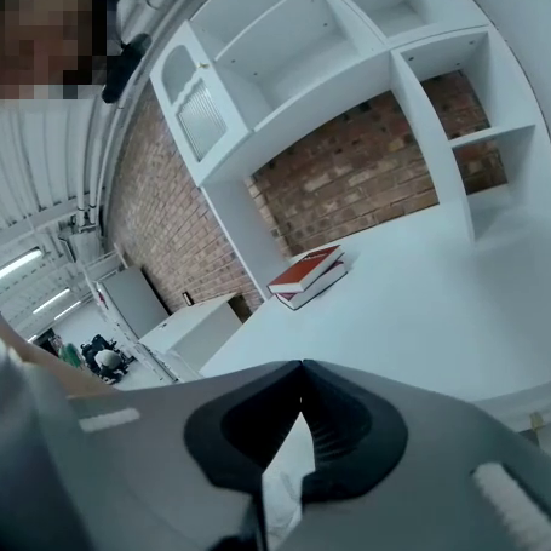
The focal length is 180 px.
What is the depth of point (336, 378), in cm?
8.0
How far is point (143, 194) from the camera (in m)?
1.214
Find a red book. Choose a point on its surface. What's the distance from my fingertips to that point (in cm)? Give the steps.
Where the fingertips would meet: at (292, 356), depth ~ 10.7 cm
Red book: at (317, 262), depth ~ 56.6 cm
Ahead = object depth - fingertip depth = 56.6 - 10.7 = 45.9 cm
Right of the fingertips ~ 5.2 cm
Down from the fingertips ~ -7.7 cm
Distance = sqrt(ahead**2 + right**2 + down**2) = sqrt(45.9**2 + 5.2**2 + (-7.7)**2) = 46.8 cm
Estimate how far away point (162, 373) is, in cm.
175.5
